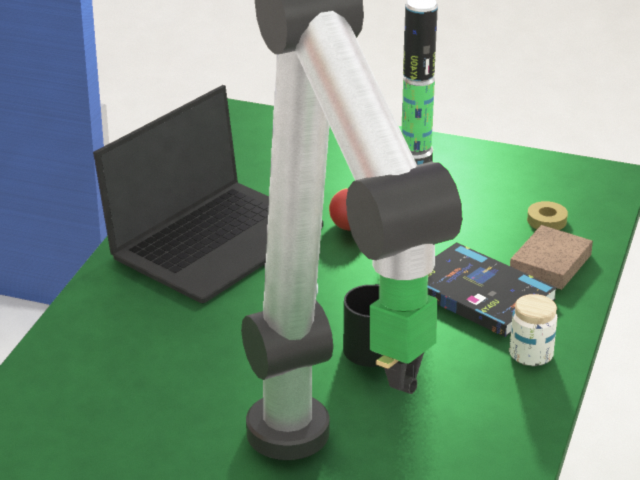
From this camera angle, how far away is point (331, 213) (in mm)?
2765

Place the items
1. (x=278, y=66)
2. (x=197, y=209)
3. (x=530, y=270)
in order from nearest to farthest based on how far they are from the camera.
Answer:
(x=278, y=66) → (x=530, y=270) → (x=197, y=209)

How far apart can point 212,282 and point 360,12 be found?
0.865 metres

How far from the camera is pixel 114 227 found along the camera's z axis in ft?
8.805

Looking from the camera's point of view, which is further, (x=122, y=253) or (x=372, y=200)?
(x=122, y=253)

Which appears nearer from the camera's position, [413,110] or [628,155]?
[413,110]

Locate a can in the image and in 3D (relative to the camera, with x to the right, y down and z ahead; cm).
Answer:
(418,114), at (16.5, -21.0, 265.9)

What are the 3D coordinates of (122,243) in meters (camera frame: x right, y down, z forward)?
(-0.337, 0.006, 2.708)

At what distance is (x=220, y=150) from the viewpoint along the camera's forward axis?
2.844m

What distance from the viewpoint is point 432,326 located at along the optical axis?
1.856 m

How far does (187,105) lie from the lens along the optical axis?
274.9cm

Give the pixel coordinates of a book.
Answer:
(481, 287)

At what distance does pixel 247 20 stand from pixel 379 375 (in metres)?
3.160

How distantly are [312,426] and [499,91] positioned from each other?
2.873m

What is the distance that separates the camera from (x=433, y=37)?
2591 millimetres

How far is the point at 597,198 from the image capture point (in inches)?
113.45

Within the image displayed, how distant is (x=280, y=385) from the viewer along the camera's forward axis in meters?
2.228

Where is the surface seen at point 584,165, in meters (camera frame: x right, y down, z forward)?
(0.497, -0.140, 2.982)

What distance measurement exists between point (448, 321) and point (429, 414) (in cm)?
24.1
